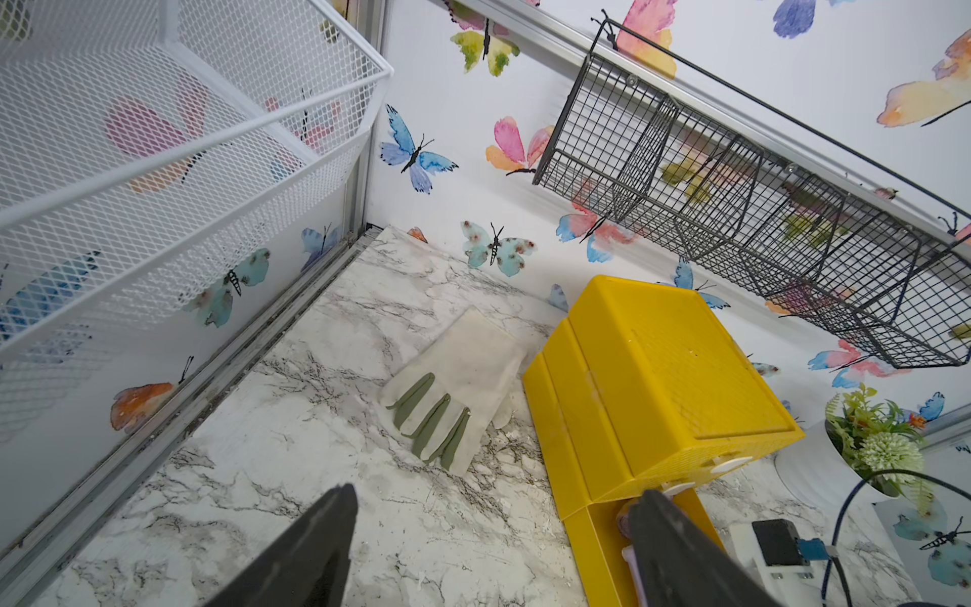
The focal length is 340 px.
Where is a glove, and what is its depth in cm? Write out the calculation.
Position in the image: (443, 395)
Edge pixels: (415, 358), (492, 418)
Apparent span = √((492 − 415)² + (418 − 358)²) = 98 px
Real span ≈ 13.8 cm
Distance from the camera = focal length × real span ÷ apparent span = 340 × 13.8 ÷ 98 = 47.9 cm
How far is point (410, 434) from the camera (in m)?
0.43
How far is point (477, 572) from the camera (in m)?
0.37
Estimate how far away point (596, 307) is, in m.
0.40
